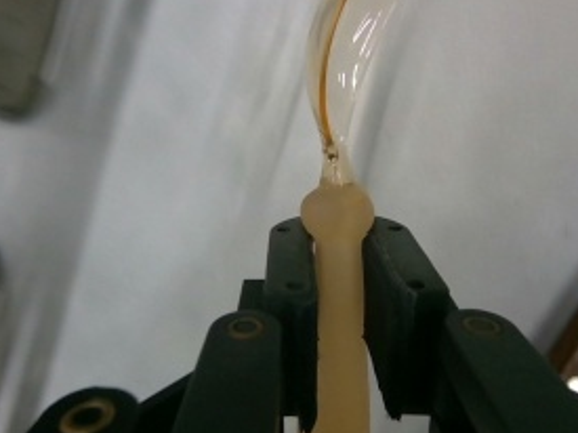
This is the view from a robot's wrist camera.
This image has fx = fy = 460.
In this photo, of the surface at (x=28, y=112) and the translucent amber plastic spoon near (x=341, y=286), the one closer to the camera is the translucent amber plastic spoon near (x=341, y=286).
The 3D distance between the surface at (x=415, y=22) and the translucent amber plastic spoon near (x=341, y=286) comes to 82mm.
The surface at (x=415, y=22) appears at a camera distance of 129mm.
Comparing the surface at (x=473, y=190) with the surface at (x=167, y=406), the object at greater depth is the surface at (x=473, y=190).
